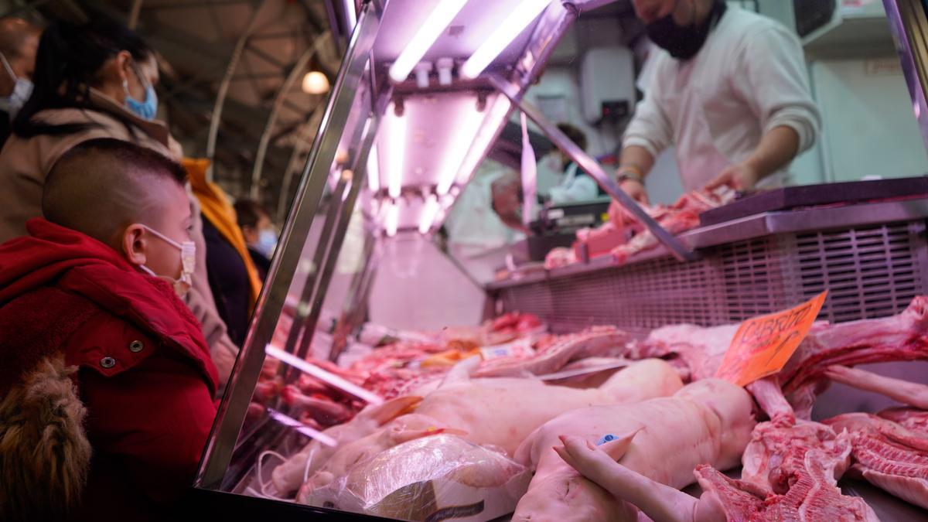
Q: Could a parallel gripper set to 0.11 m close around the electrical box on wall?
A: Nope.
